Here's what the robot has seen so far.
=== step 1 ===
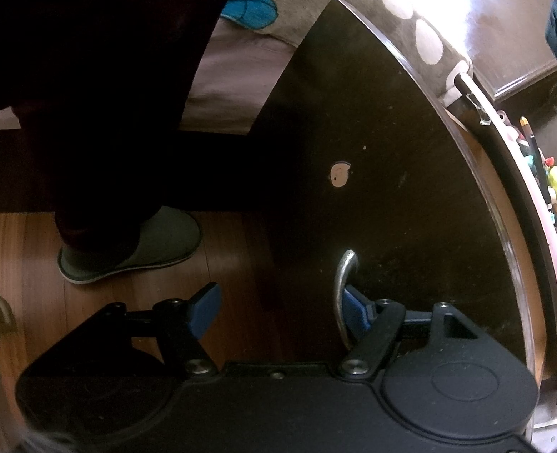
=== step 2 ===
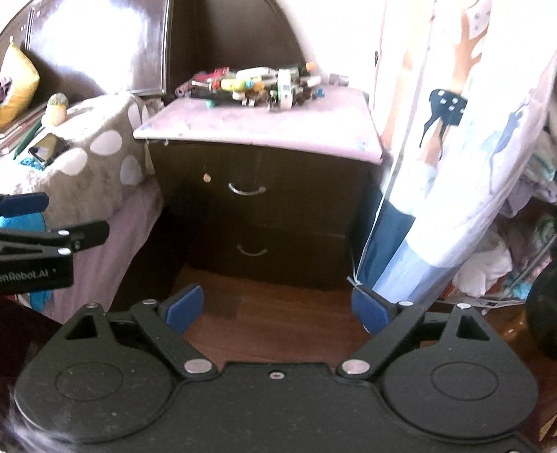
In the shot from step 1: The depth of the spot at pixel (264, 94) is 28.2cm.
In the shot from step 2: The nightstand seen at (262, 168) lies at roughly 48.2cm from the camera.
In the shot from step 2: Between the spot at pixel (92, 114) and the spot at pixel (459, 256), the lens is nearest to the spot at pixel (459, 256).
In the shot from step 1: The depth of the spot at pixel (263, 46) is 23.7cm.
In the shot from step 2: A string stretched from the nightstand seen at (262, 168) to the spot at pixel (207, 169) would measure 11.1cm.
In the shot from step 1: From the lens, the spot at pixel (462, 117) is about 27.3cm away.
